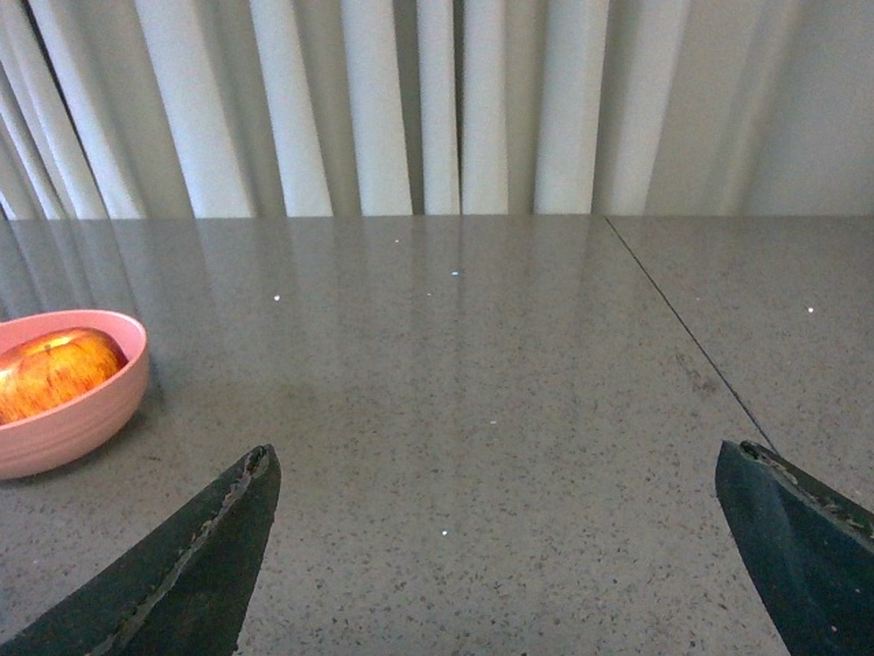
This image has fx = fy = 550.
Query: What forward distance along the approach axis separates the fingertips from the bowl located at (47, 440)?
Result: 14.2 cm.
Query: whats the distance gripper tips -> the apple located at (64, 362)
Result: 31.2 cm.
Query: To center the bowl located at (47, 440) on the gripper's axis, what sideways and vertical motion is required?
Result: Left by 21.5 cm, down by 12.1 cm.
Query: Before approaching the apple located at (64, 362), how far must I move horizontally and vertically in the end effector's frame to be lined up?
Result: Left by 22.7 cm, down by 10.2 cm.
